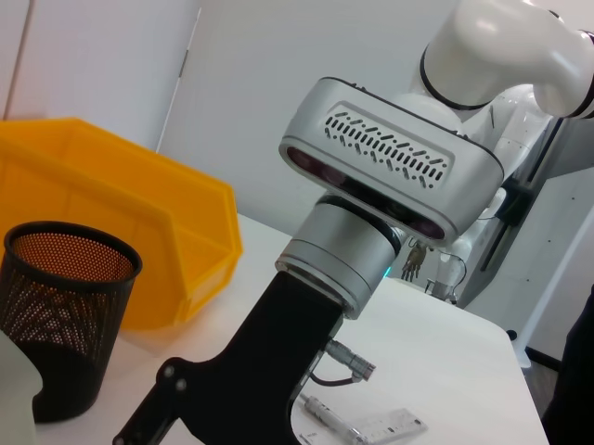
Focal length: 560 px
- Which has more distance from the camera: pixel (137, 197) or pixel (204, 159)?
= pixel (204, 159)
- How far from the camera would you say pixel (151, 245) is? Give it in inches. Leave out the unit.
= 17.7
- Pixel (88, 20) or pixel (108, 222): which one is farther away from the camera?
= pixel (88, 20)
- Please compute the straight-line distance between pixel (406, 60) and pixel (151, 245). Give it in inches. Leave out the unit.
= 21.4
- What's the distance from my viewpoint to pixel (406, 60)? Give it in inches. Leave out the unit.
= 32.9
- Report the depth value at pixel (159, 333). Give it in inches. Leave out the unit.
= 19.7
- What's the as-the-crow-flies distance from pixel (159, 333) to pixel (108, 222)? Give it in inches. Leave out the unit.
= 4.4
